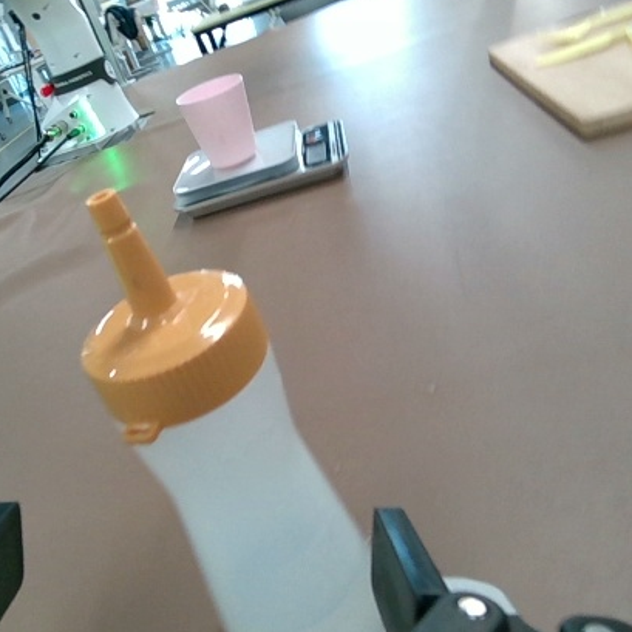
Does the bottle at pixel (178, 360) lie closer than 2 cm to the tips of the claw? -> no
